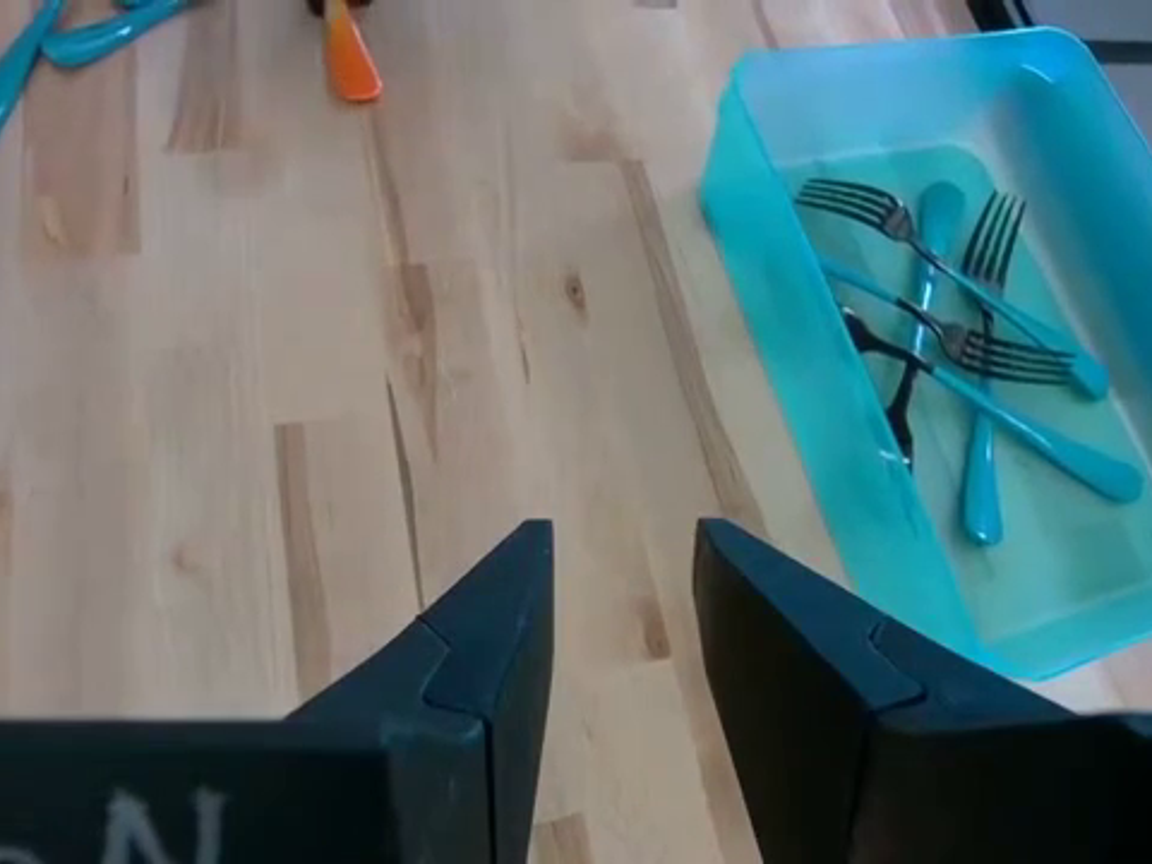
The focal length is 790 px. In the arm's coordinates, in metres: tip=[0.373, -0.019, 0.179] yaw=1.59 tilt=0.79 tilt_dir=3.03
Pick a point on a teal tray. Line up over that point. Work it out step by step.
Teal tray: pixel (1112, 524)
Where the gripper would land: (524, 690)
Error right in the picture ≈ 0.257 m
Error up in the picture ≈ 0.075 m
Picture right, in the arm's axes = (cos(yaw), sin(yaw)) = (cos(1.59), sin(1.59)) = (-0.019, 1.000)
Picture up, in the arm's axes = (-sin(yaw), cos(yaw)) = (-1.000, -0.019)
Move = error right × picture right + error up × picture up = 0.257 × (-0.019, 1.000) + 0.075 × (-1.000, -0.019) = (-0.080, 0.256) m
Target = tip + move = (0.373, -0.019) + (-0.080, 0.256) = (0.293, 0.237) m
Distance to move = √((-0.080)² + 0.256²) = 0.268 m
Already lined up (within 0.02 m)? 0.268 ≥ 0.02, so no
